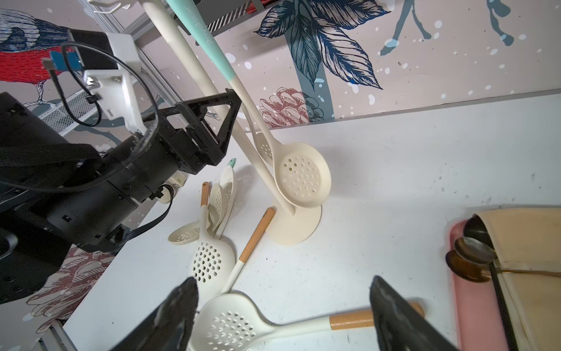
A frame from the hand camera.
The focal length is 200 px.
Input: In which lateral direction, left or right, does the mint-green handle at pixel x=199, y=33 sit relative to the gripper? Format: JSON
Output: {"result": "left"}
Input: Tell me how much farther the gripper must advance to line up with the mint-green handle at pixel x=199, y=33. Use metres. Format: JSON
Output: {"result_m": 0.186}
